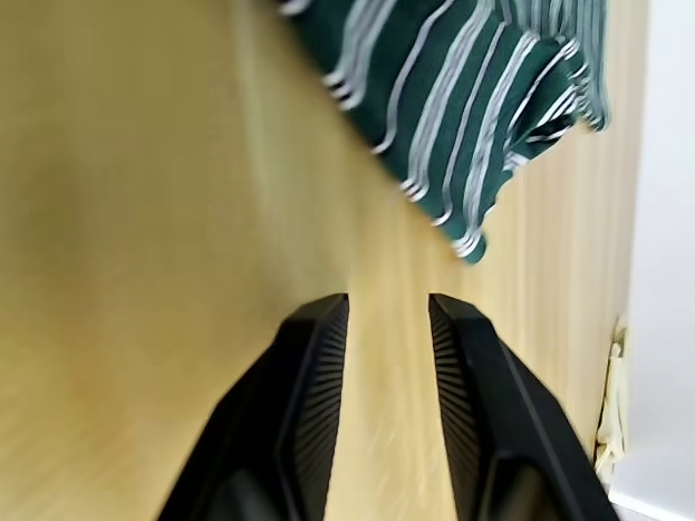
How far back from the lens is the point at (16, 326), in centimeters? around 6.4 centimeters
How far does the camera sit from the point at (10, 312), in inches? around 2.5 inches
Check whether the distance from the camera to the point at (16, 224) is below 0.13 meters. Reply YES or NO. YES
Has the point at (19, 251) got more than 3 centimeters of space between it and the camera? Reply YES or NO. YES
